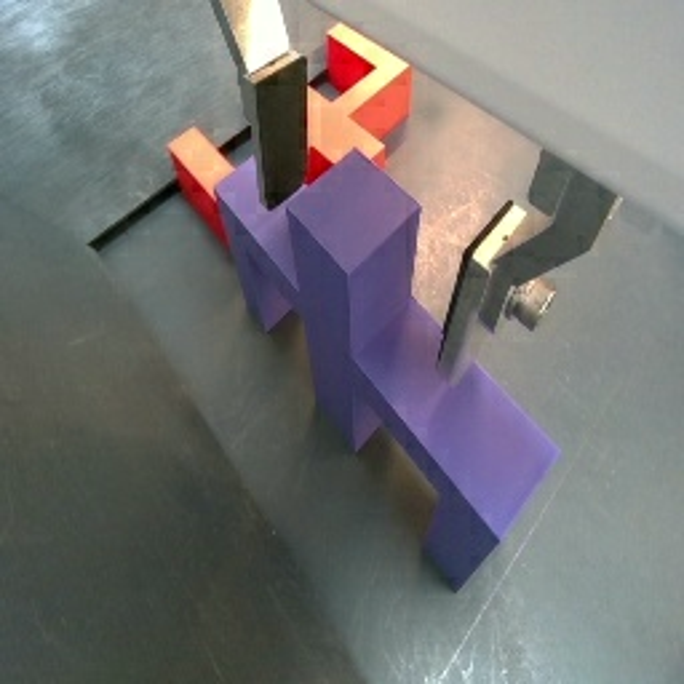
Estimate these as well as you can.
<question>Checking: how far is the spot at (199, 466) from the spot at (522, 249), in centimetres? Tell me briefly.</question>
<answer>Looks like 14 centimeters.</answer>
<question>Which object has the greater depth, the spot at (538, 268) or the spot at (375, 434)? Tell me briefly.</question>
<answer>That's the spot at (375, 434).</answer>
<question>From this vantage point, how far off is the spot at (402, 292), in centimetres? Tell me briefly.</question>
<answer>Looks like 15 centimeters.</answer>
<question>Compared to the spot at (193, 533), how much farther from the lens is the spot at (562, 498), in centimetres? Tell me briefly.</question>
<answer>Looks like 3 centimeters.</answer>
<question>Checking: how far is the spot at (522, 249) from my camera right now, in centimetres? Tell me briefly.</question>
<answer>The camera is 10 centimeters from the spot at (522, 249).</answer>
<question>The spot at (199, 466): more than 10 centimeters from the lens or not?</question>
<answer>yes</answer>
